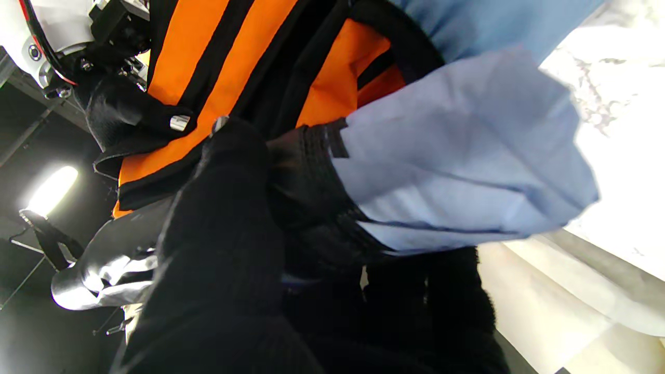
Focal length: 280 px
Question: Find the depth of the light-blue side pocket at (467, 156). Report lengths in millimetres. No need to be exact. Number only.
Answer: 72

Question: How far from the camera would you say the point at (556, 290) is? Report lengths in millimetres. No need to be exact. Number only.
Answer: 516

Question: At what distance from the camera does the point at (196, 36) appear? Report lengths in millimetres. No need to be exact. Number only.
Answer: 202

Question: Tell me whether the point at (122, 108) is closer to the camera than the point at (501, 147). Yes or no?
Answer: no

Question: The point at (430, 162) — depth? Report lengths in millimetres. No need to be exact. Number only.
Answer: 76

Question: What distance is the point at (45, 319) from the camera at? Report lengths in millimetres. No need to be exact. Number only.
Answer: 2557

